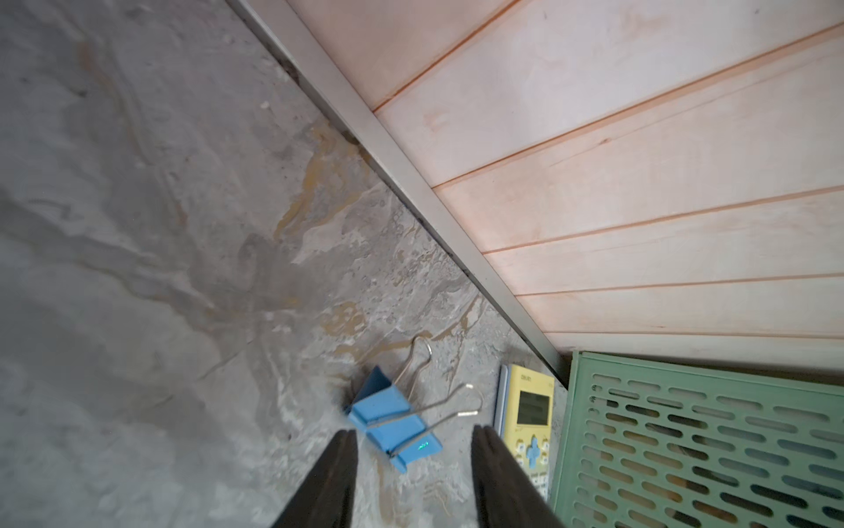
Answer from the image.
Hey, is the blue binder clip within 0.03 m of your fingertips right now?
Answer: No
